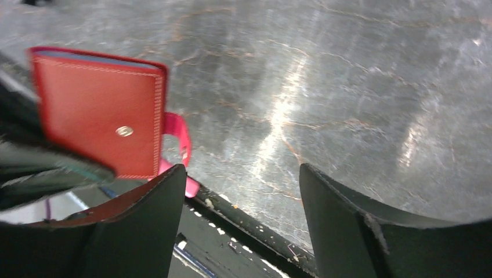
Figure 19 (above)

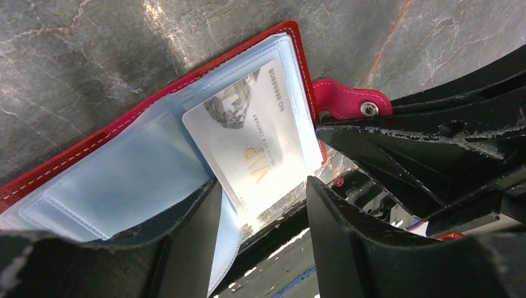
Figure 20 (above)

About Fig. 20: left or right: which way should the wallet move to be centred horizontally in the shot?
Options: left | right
right
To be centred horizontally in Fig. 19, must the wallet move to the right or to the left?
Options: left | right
right
